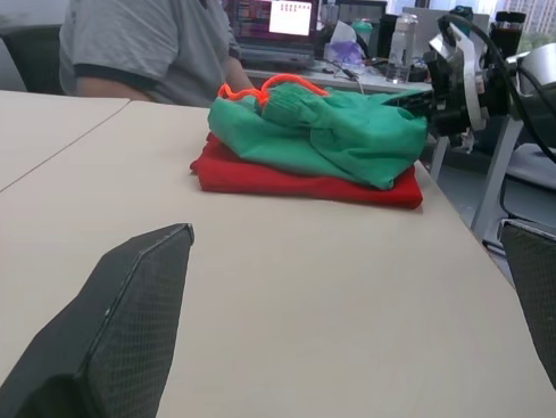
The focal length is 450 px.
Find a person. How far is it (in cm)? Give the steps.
Pixel: (155, 18)
Endpoints: (66, 11), (226, 17)
Size in the image = sqrt((226 - 66)^2 + (17 - 11)^2) = 160 px
True size ≈ 31.5 cm
Distance = focal length * true size / size in the image = 450 * 31.5 / 160 = 88.6 cm
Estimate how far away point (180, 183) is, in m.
0.426
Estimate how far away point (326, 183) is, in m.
0.412
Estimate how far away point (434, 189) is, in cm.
48.3
